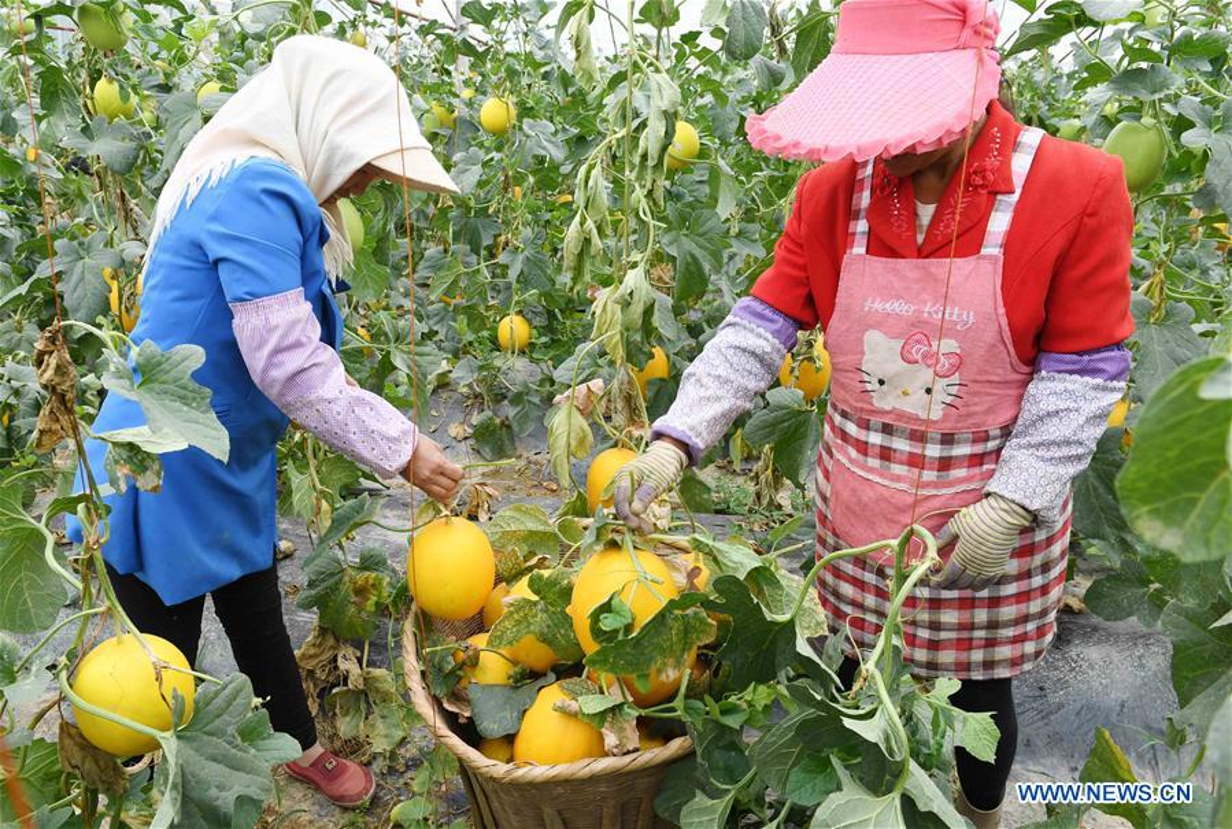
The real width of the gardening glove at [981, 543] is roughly 0.1 metres.
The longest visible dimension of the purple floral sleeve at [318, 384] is 0.3 metres.
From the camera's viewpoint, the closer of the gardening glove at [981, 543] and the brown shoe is the gardening glove.
